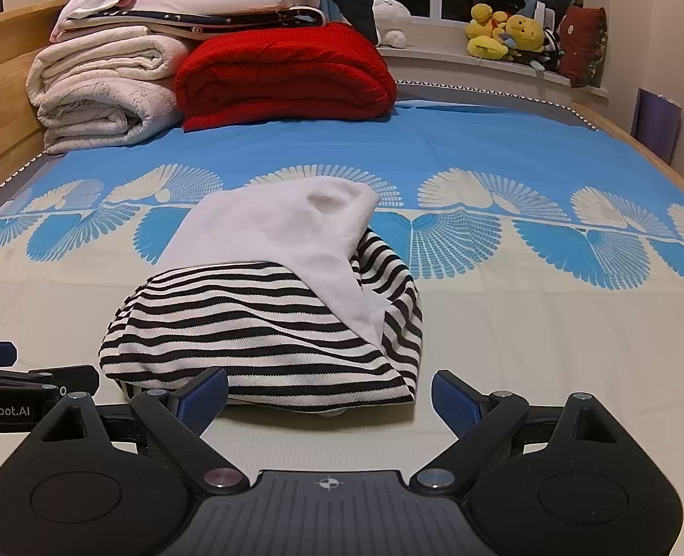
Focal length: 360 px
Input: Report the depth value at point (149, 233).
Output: Point (149, 233) sits about 50.2 cm away.
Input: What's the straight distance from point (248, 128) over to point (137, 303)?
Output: roughly 71.1 cm
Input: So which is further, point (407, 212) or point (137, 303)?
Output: I'd go with point (407, 212).
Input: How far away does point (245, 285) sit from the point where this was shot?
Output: Depth: 30.2 cm.
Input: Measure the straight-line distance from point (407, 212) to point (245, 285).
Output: Looks like 30.8 cm.
